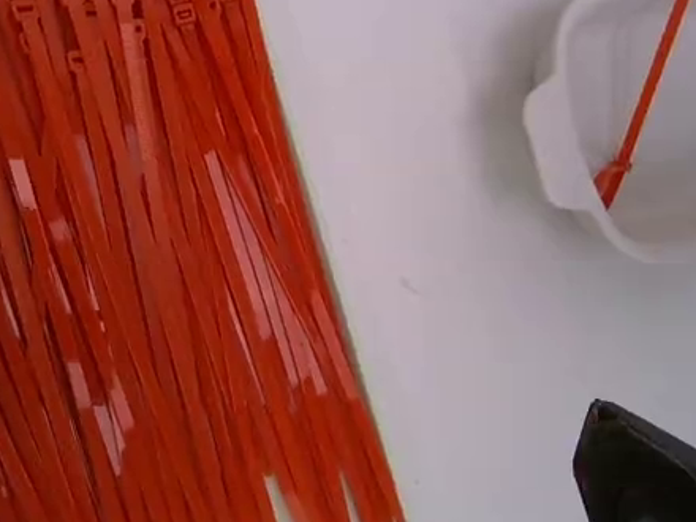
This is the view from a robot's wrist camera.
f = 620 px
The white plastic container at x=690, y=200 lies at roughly 0.354 m from the camera.
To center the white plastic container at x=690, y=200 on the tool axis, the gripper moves 0.241 m to the right and 0.076 m down.
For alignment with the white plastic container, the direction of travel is right.
